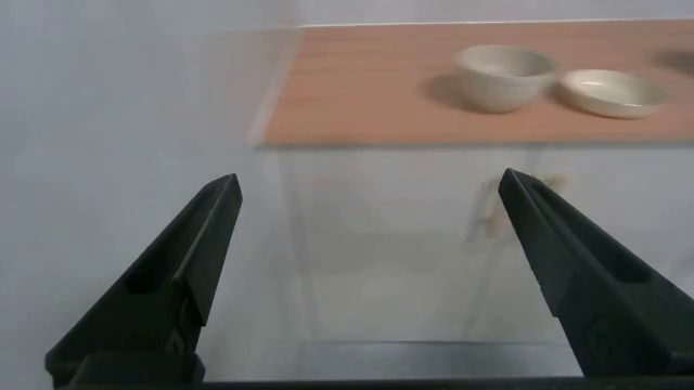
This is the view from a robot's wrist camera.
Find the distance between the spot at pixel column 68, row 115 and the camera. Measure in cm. 18.7 centimetres
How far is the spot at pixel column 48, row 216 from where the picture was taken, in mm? 177 millimetres
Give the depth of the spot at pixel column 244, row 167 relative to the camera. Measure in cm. 45.5 centimetres
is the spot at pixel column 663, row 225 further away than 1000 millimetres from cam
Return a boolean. false
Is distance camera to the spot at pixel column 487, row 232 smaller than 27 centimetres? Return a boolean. false
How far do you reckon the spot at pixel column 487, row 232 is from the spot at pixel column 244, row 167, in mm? 469 millimetres
